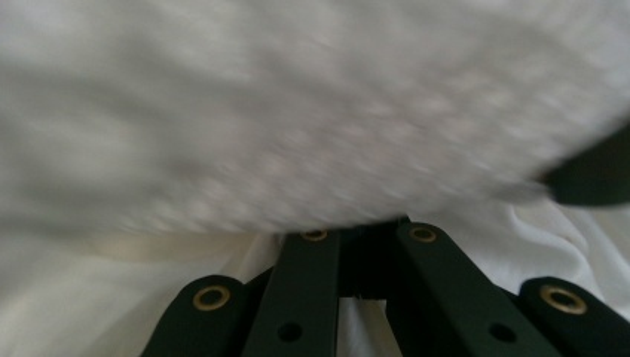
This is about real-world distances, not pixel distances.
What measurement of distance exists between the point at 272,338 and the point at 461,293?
3.4cm

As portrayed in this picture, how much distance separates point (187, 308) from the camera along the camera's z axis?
60 mm

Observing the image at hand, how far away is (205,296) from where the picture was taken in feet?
0.21

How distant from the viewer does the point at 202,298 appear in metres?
0.06

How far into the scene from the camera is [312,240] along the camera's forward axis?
0.08 m

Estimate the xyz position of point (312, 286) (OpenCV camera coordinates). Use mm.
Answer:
(0, 21, 62)

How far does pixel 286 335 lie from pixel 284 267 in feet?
0.05

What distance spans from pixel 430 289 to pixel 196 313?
0.04 metres

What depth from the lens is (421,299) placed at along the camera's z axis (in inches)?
2.45

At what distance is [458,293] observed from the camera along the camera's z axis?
0.06 m

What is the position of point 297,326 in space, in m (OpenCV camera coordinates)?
(-0.003, 0.024, 0.053)

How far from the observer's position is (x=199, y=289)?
0.213 feet

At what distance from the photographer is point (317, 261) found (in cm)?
7.0

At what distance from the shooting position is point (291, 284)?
62 millimetres

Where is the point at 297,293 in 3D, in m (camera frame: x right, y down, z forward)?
(-0.003, 0.021, 0.060)
